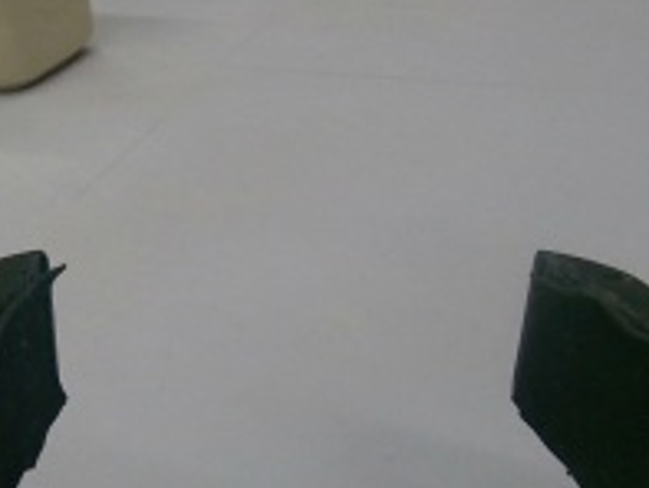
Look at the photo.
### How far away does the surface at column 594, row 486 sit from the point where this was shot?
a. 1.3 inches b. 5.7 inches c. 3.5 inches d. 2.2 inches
c

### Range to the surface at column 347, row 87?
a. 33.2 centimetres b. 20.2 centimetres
a

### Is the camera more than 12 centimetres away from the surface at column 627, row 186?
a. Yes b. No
a

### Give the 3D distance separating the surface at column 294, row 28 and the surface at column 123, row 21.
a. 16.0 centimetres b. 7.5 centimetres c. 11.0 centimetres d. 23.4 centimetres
c

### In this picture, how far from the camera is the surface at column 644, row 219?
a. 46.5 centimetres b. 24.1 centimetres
b

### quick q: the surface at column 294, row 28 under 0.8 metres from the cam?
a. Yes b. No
a

